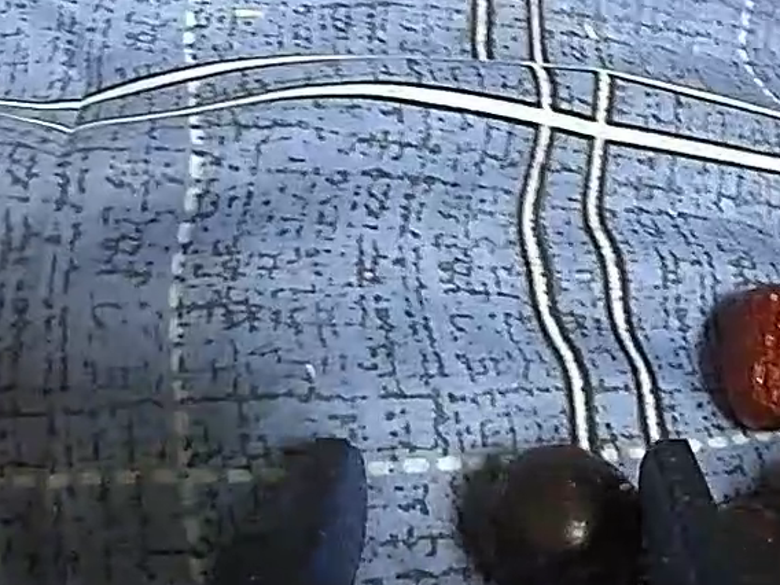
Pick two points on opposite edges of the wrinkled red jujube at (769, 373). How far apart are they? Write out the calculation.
Real size ≈ 2.9 cm
Edges: (769, 284), (769, 430)
Apparent size = 430 - 284 = 146 px
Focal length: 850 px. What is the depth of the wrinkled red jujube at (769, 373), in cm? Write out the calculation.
Distance from the camera = focal length × real size / apparent size = 850 × 2.9 / 146 = 16.9 cm
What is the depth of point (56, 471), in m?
0.108
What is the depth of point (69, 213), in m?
0.117
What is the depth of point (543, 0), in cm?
20.9
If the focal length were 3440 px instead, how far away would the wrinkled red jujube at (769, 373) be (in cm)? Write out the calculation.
Distance from the camera = focal length × real size / apparent size = 3440 × 2.9 / 146 = 68.3 cm
